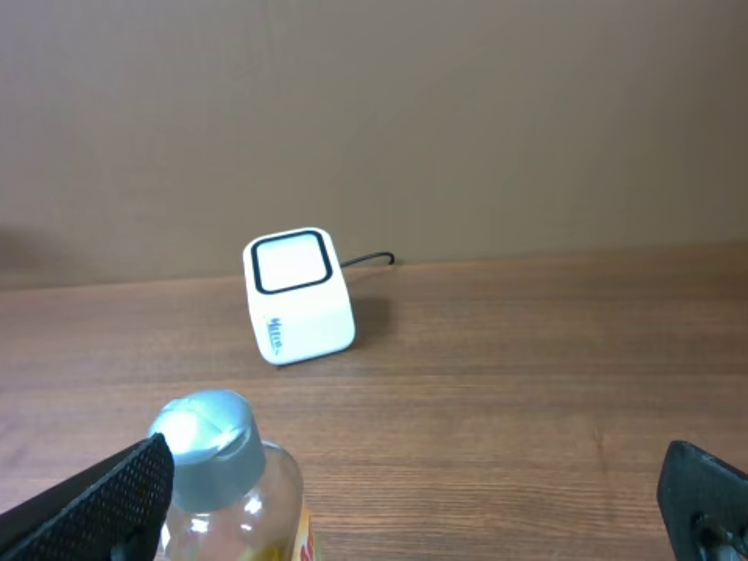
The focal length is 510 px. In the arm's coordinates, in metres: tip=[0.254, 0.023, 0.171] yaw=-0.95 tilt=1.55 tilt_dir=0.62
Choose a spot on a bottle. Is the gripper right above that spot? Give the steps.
Bottle: pixel (239, 515)
Where the gripper would land: below the image
Error right in the image ≈ -0.061 m
Error up in the image ≈ 0.037 m
Image right, in the arm's axes = (cos(yaw), sin(yaw)) = (cos(-0.95), sin(-0.95)) = (0.582, -0.813)
Image up, in the arm's axes = (-sin(yaw), cos(yaw)) = (0.813, 0.582)
Move = error right · image right + error up · image up = -0.061 · (0.582, -0.813) + 0.037 · (0.813, 0.582) = (-0.005, 0.071) m
New position = tip + move = (0.254, 0.023) + (-0.005, 0.071) = (0.249, 0.094) m
Distance to move = √((-0.005)² + 0.071²) = 0.071 m
Lined up (within 0.02 m)? 0.071 ≥ 0.02, so no
